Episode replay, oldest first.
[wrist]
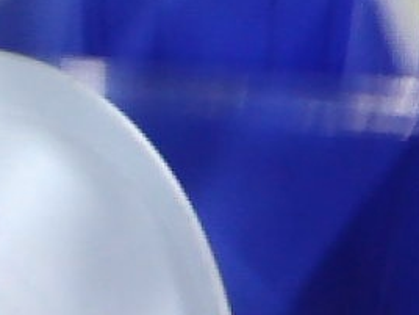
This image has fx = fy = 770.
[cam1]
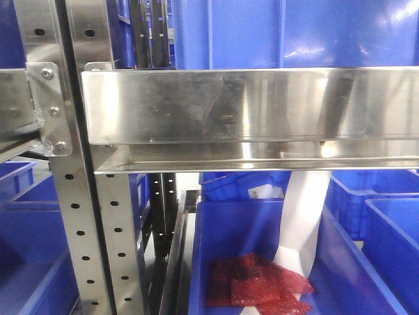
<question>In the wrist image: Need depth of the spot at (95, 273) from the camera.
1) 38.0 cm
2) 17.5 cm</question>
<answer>2</answer>
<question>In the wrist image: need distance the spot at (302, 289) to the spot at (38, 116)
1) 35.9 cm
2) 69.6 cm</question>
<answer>1</answer>
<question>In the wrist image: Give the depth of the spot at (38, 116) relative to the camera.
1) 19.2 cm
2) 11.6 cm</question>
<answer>1</answer>
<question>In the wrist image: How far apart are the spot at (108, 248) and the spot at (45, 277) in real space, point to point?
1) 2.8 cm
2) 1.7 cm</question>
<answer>2</answer>
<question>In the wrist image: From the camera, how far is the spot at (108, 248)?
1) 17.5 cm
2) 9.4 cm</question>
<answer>1</answer>
